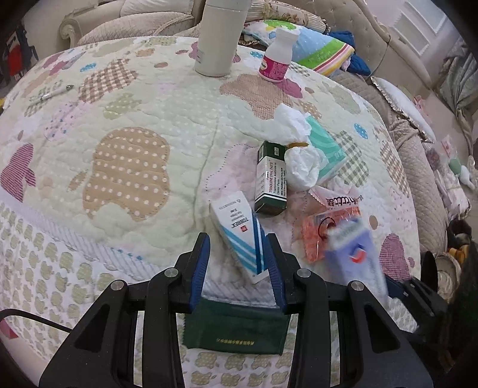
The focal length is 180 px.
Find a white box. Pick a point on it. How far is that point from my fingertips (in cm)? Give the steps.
Where the fingertips would meet: pixel (236, 243), depth ≈ 13.1 cm
White box: pixel (239, 228), depth ≈ 13.8 cm
Forward = object depth - fingertip depth = 13.8 - 13.1 = 0.7 cm
Right of the fingertips ≈ 0.3 cm
Down from the fingertips ≈ -1.0 cm
Total distance = √(forward² + right² + down²) = √(0.7² + 0.3² + (-1.0)²) = 1.3 cm
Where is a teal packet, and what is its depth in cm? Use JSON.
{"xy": [218, 326], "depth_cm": 11.5}
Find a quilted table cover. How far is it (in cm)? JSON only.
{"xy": [113, 169], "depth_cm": 16.0}
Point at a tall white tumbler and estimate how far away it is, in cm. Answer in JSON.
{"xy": [213, 58], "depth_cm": 22.7}
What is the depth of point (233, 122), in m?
0.219
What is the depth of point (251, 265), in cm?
12.7
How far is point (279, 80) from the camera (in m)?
0.286
